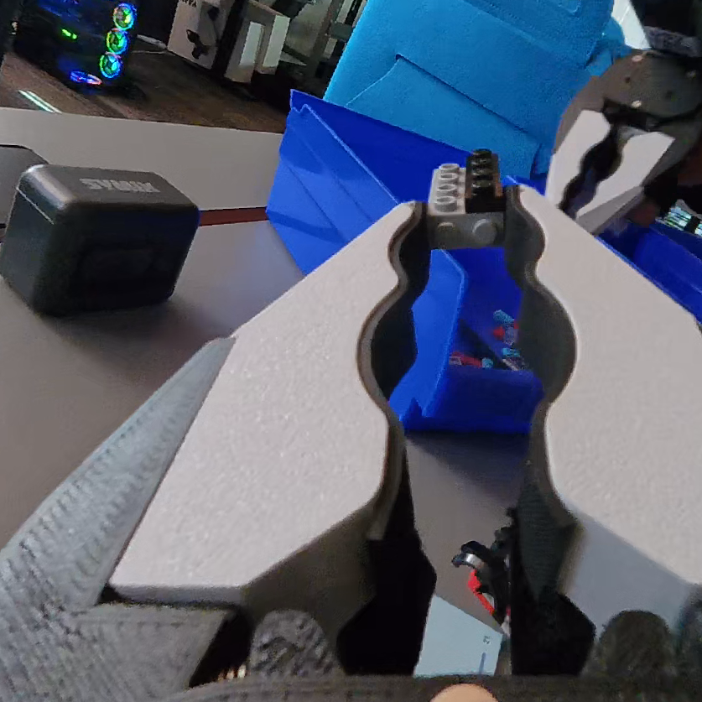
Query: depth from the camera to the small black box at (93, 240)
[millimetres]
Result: 331 mm or so.
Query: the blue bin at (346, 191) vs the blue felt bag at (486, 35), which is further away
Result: It's the blue felt bag.
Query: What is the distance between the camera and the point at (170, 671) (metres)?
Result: Its depth is about 0.065 m.
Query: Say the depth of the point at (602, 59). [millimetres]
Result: Depth: 609 mm.
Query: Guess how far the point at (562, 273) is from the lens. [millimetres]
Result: The point at (562, 273) sits about 102 mm away.
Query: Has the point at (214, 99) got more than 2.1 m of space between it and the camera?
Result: Yes.
